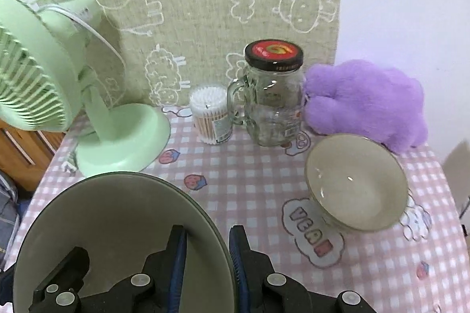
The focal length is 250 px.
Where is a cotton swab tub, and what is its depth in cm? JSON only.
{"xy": [211, 116], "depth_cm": 32.8}
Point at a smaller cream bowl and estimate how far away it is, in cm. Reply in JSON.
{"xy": [356, 184], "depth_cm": 26.0}
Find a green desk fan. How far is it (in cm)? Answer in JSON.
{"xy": [10, 61], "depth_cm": 14.4}
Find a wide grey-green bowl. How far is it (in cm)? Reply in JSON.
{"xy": [113, 217], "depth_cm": 14.0}
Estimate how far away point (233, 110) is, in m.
0.32
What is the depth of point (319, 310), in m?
0.07
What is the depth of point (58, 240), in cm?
12.6
